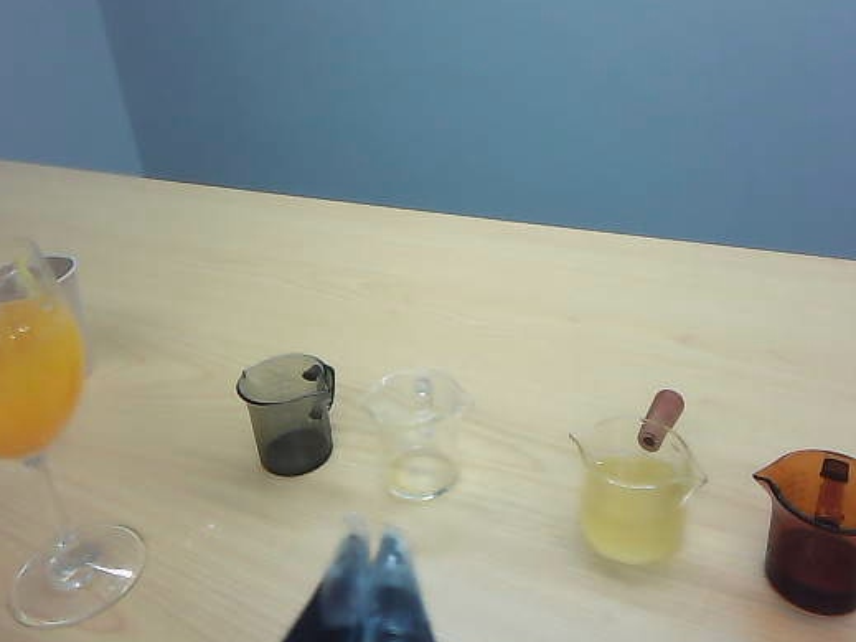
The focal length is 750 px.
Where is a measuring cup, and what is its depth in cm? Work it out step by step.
Pixel: (639, 490)
Edges: (634, 419), (650, 561)
Size in the image = √((650 − 634)² + (561 − 419)²) = 143 px
Physical size ≈ 7.8 cm
Distance from the camera = focal length × physical size / size in the image = 750 × 7.8 / 143 = 40.9 cm
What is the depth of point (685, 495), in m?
0.413
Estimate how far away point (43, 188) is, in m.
1.100
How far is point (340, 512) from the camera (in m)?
0.466
